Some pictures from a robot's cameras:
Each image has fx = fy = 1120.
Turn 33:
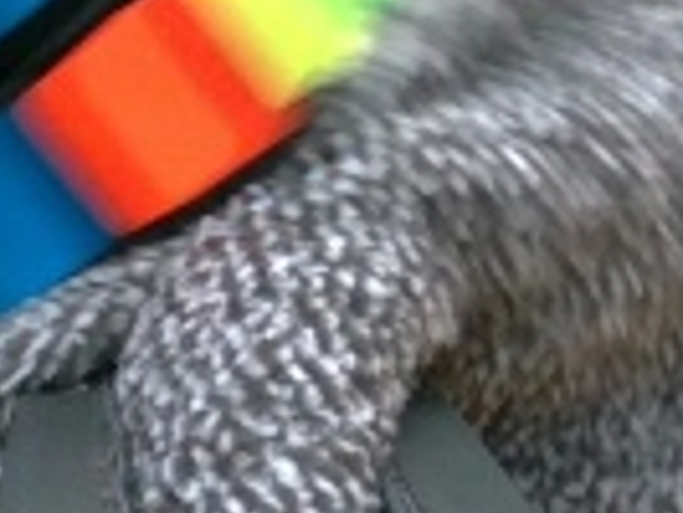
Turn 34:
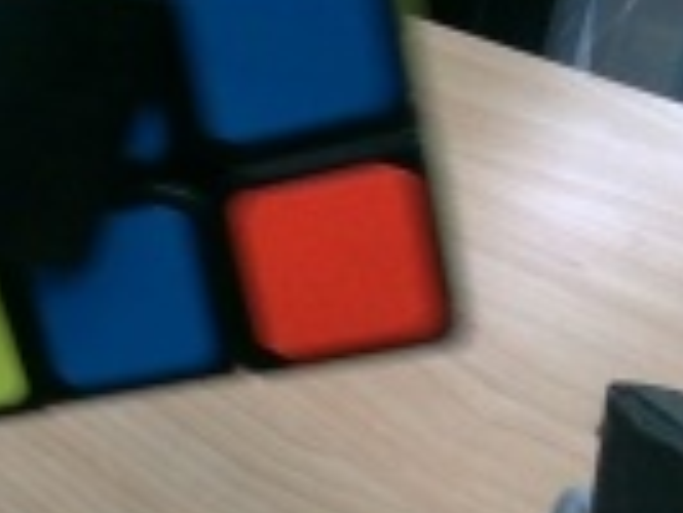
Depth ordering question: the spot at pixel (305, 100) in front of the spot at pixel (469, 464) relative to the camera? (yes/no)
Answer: Yes
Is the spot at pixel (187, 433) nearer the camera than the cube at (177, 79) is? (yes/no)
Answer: No
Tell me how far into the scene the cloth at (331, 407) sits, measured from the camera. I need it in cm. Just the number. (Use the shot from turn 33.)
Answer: 8.0
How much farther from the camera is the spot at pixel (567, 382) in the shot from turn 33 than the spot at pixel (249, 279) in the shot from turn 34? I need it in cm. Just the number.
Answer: 2.1
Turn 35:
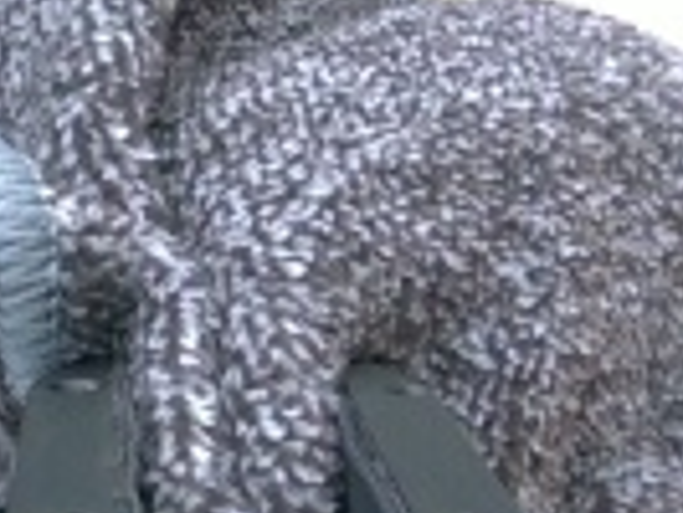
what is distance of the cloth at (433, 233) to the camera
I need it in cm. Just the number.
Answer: 11.0
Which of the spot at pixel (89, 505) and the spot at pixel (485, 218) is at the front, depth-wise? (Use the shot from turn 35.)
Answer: spot at pixel (89, 505)
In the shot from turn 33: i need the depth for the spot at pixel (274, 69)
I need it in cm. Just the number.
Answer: 9.2
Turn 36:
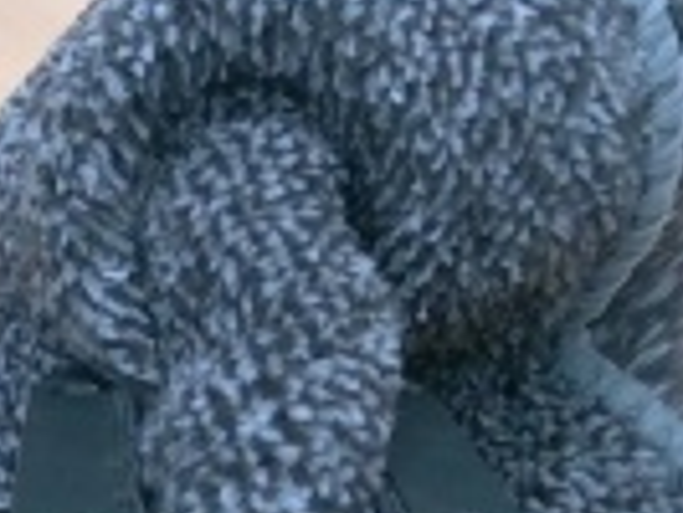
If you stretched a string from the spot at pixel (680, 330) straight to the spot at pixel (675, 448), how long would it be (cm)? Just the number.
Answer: 2.8
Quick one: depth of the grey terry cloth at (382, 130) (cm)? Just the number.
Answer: 9.8
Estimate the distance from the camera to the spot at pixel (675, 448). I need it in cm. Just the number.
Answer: 11.3
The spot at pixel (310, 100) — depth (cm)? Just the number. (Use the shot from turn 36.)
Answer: 10.0
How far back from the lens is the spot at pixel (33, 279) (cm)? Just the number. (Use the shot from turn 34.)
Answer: 7.8
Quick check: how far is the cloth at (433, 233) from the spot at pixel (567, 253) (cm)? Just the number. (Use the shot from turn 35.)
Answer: 1.5
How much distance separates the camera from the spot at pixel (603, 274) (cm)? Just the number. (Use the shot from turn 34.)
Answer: 41.4
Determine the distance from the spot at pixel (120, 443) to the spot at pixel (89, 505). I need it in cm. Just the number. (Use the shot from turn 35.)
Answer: 1.0
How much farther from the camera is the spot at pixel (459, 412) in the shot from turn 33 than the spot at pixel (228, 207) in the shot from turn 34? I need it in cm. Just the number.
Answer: 2.1
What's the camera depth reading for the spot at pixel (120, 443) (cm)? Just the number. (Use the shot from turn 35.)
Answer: 8.1
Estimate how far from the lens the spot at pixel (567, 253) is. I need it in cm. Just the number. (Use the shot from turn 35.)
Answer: 11.7
